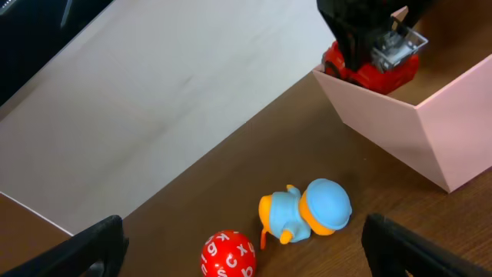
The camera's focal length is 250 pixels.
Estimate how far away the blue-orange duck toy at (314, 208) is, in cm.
28.1
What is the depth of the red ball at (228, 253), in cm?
27.9
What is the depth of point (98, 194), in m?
0.653
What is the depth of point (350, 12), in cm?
21.3
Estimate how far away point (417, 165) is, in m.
0.247
